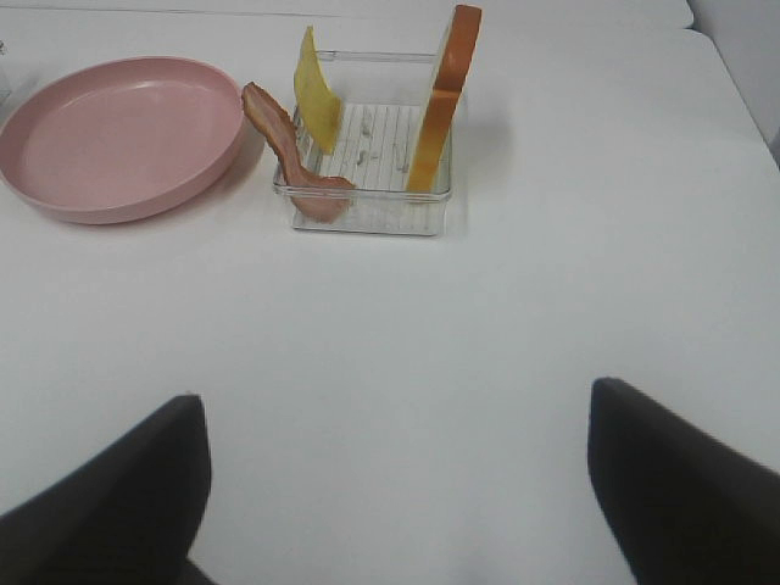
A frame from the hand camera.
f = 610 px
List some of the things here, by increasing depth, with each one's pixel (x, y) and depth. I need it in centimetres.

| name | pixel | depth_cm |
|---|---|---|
| pink plate | [118, 141] | 54.5 |
| clear plastic basket | [383, 95] | 58.4 |

